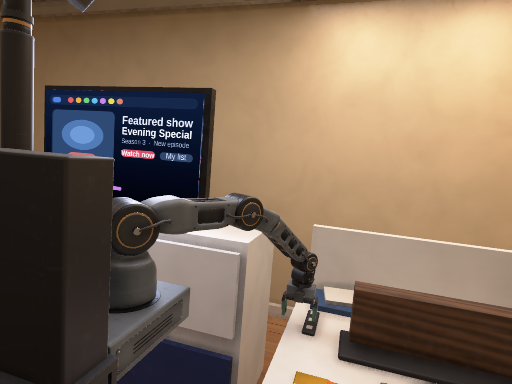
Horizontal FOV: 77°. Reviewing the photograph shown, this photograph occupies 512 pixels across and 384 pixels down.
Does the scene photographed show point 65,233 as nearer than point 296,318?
Yes

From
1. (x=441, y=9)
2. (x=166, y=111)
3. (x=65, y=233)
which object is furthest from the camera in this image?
(x=441, y=9)

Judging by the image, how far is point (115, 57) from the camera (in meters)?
3.06

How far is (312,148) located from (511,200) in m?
1.42

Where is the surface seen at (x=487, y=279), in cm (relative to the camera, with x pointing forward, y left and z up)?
(126.4, -90.8, -34.3)

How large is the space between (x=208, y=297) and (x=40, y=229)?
1140 millimetres

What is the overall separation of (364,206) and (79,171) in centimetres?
234.6

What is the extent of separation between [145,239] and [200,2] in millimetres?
2652

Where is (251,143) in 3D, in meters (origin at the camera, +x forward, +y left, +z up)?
(2.738, 0.038, 0.412)

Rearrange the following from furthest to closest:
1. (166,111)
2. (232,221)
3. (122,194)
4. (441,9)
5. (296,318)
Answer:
(441,9), (122,194), (166,111), (296,318), (232,221)

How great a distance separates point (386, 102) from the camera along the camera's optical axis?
2.41m

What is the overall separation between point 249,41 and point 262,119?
25.71 inches

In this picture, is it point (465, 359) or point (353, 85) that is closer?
point (465, 359)

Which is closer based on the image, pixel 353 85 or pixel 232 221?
pixel 232 221

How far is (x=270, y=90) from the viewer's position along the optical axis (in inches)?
104.57

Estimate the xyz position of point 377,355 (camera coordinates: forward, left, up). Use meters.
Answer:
(0.956, -0.361, -0.485)

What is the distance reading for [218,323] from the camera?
1482mm

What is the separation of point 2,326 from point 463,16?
2886 mm

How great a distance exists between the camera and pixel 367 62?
2426 mm

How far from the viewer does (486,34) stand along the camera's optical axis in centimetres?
219.6

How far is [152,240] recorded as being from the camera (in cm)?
69.8

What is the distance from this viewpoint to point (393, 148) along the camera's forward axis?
2.42m

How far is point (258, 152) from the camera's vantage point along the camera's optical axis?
2.73m
